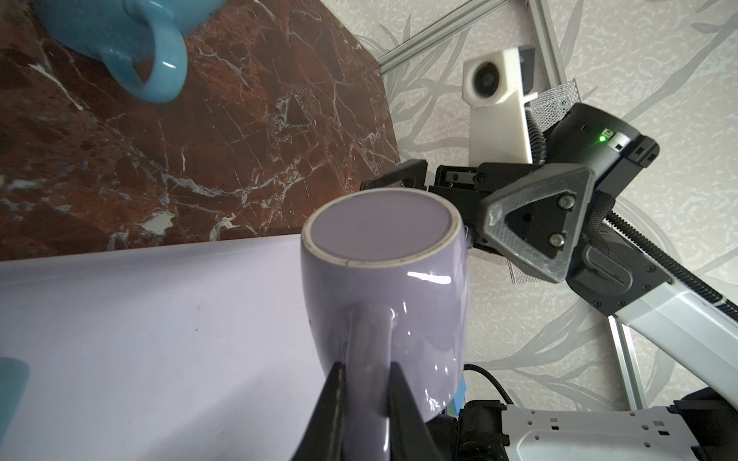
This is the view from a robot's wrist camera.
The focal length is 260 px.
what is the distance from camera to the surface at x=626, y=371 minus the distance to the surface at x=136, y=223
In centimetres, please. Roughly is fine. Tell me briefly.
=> 36 cm, approximately.
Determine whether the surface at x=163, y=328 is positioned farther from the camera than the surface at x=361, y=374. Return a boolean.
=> True
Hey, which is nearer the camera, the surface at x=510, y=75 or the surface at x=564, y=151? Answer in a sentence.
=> The surface at x=510, y=75 sits closer.
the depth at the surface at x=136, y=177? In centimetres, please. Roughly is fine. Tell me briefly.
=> Around 18 cm.
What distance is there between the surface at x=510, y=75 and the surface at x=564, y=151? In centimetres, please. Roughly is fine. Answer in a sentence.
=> It comes to 10 cm.
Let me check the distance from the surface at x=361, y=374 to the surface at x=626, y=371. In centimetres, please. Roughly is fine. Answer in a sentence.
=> They're about 75 cm apart.
